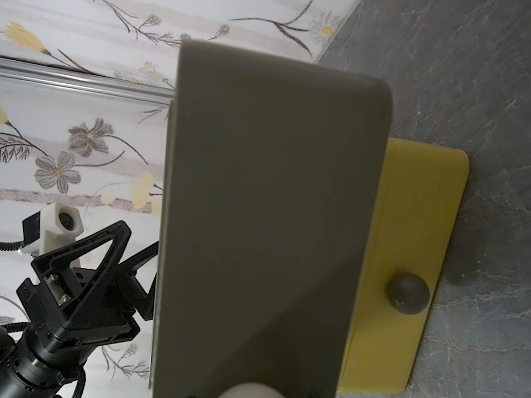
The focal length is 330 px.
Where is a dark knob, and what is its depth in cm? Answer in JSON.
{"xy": [409, 293], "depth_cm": 23.6}
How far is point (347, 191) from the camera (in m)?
0.09
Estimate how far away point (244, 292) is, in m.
0.09
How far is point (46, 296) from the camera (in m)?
0.25
